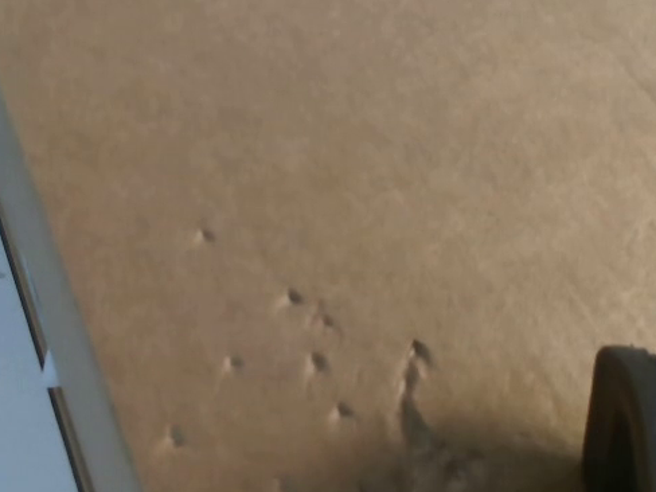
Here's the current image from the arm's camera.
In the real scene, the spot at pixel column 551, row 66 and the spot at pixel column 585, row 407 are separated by 66 mm, point to point.
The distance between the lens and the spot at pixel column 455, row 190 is 134 mm.
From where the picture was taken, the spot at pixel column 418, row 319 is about 121 mm away.
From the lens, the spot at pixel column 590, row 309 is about 127 mm away.
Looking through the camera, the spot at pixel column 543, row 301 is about 126 mm away.
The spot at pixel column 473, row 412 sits 116 mm from the camera.
